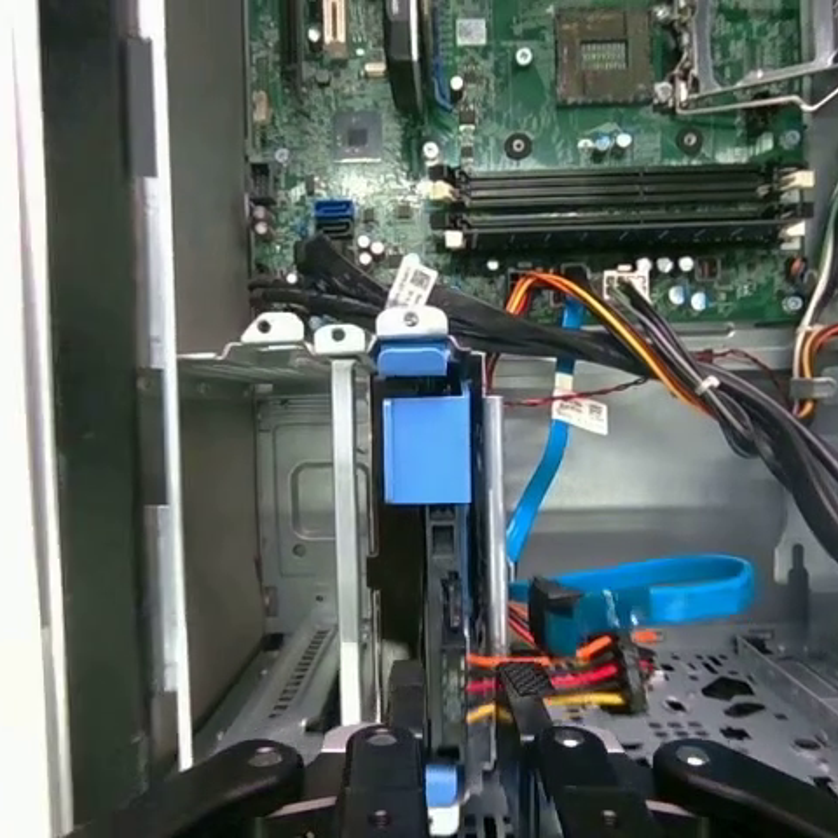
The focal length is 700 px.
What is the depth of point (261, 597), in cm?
31.6
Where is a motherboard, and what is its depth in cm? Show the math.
Pixel: (489, 138)
Opposite edges: (250, 161), (802, 161)
Span in pixels = 802 - 250 = 552 px
Actual span ≈ 24.3 cm
Depth = focal length · actual span / span in pixels = 700 · 24.3 / 552 = 30.8 cm
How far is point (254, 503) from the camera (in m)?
0.320
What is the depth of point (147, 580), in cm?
16.1
